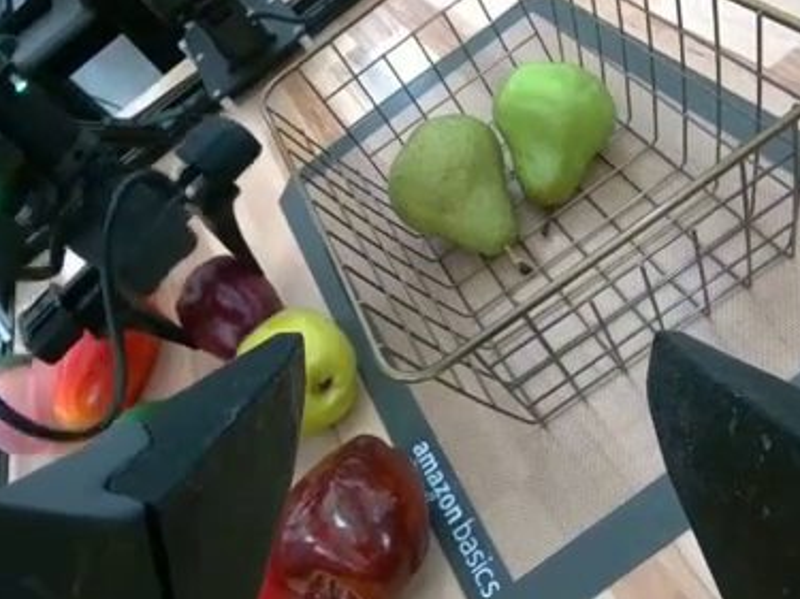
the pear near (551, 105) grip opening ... 2.8 inches.
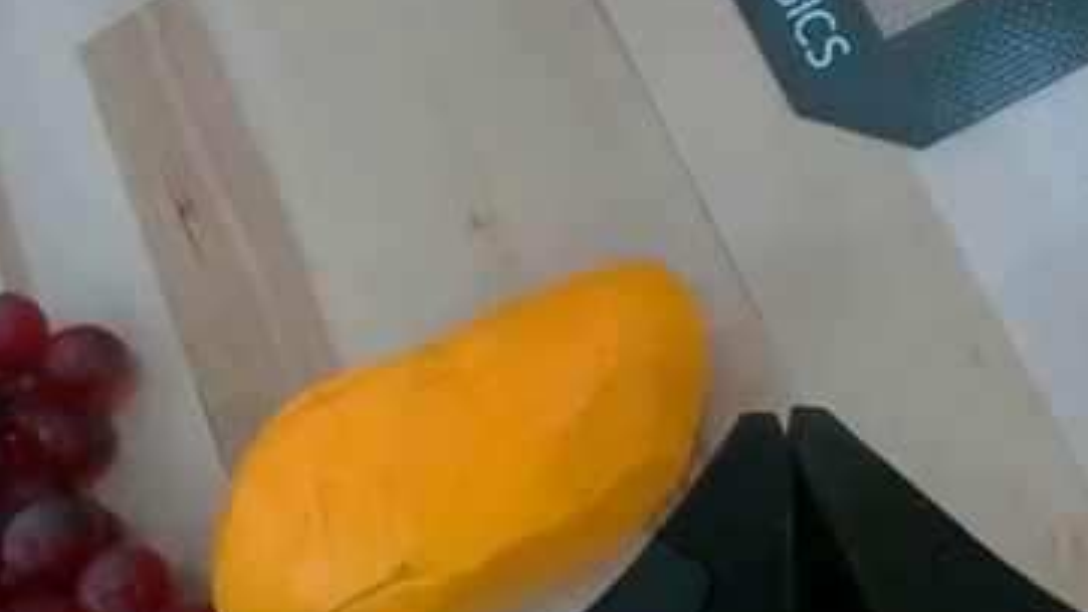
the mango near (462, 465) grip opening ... 2.0 inches.
